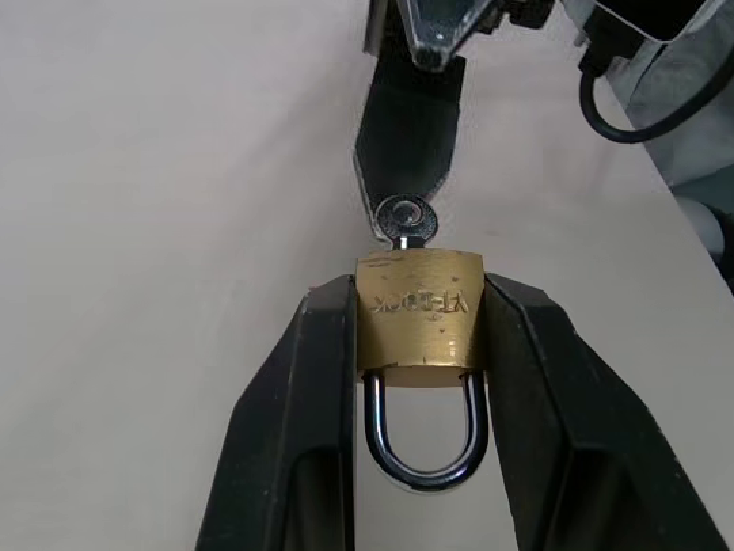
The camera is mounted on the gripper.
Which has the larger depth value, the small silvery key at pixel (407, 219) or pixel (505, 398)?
The small silvery key at pixel (407, 219)

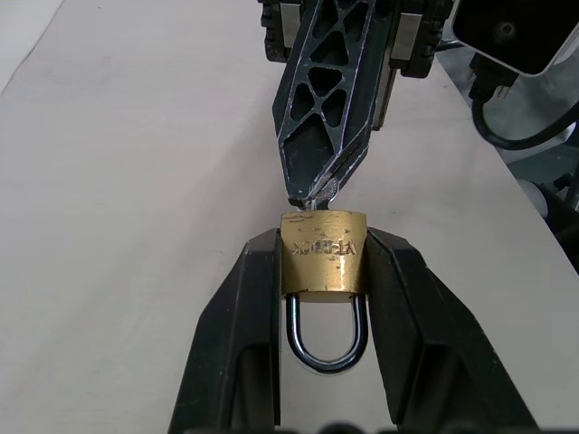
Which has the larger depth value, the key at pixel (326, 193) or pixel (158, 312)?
Pixel (158, 312)

